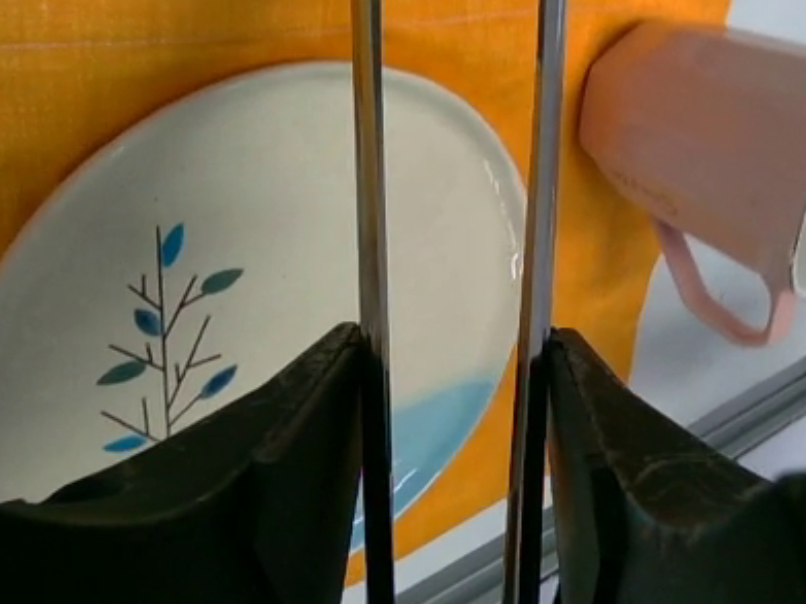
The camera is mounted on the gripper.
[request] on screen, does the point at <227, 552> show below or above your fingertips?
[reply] Below.
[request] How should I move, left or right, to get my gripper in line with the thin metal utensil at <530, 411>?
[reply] Right.
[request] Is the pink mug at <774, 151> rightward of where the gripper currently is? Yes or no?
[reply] Yes.
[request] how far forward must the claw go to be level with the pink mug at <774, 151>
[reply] About 10.9 centimeters.
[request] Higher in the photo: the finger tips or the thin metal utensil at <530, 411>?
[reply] The finger tips.
